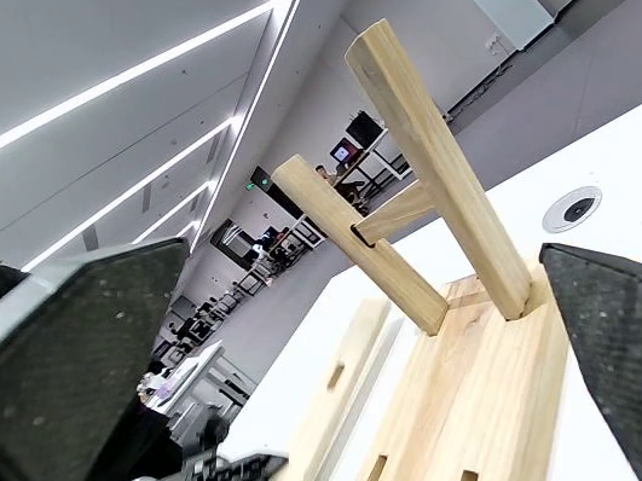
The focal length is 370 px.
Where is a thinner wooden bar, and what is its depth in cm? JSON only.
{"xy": [381, 64], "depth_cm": 21.7}
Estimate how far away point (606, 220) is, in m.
0.299
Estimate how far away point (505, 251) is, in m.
0.261
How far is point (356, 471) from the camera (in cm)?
31.3
